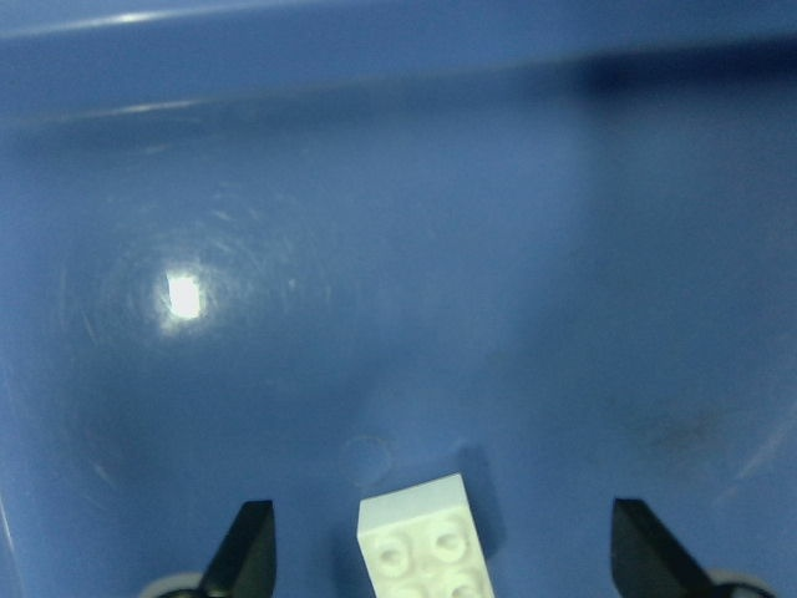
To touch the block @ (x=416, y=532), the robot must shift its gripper 0.008 m left, 0.007 m down and 0.000 m forward.
